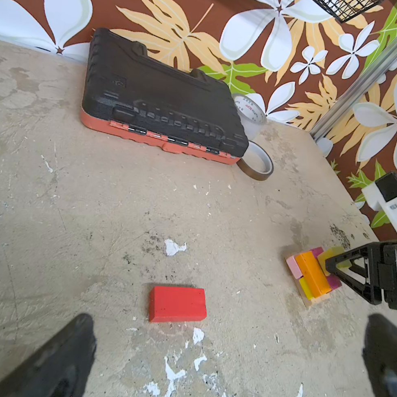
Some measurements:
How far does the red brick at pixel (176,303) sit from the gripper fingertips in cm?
~22 cm

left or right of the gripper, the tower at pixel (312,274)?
right

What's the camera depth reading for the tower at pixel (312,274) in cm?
~39 cm

